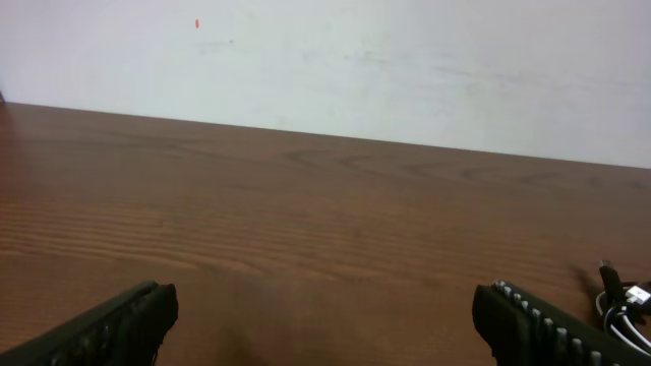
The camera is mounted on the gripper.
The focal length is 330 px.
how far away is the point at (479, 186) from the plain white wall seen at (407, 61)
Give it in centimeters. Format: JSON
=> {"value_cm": 23.9}
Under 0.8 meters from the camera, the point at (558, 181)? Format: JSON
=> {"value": true}
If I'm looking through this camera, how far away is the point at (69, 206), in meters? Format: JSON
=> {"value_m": 0.370}
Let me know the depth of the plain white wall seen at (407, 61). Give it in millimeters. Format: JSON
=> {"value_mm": 557}
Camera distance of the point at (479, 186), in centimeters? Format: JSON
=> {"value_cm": 52.0}
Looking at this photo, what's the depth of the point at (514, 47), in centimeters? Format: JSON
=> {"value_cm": 54.7}
